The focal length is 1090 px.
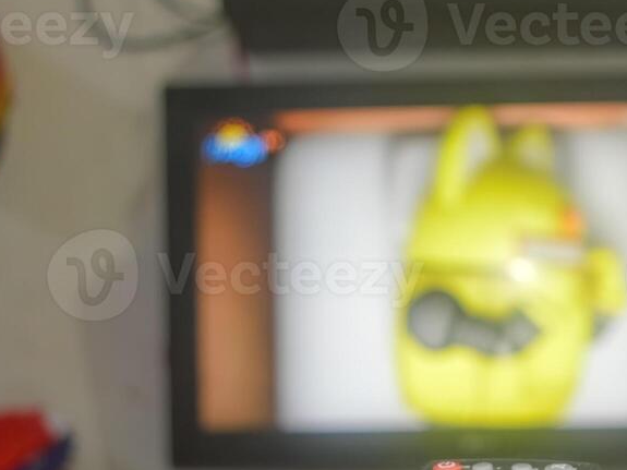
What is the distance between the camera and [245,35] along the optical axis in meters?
1.41

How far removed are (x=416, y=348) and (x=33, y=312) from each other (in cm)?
54

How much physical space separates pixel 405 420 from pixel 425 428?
27 millimetres

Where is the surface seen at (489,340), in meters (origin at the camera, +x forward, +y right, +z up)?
(1.27, 0.21, -0.12)

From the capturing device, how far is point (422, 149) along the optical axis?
1.32m

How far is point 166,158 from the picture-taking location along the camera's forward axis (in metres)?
1.36

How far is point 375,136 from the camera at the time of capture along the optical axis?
52.3 inches

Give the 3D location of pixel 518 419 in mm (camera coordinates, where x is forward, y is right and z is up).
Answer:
(1254, 241, -217)

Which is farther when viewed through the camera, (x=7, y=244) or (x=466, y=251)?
(x=7, y=244)

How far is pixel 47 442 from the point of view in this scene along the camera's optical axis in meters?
1.28

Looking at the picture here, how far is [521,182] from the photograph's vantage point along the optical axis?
4.21 feet

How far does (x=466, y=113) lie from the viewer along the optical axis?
1306 mm

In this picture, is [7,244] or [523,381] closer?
[523,381]

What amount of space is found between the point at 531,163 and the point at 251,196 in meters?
0.34

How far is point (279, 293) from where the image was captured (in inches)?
52.5

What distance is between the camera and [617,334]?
49.3 inches

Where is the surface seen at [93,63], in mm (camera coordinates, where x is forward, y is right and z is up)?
(1541, -291, 228)

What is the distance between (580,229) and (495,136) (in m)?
0.15

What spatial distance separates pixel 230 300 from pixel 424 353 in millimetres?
245

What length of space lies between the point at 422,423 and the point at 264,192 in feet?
1.11
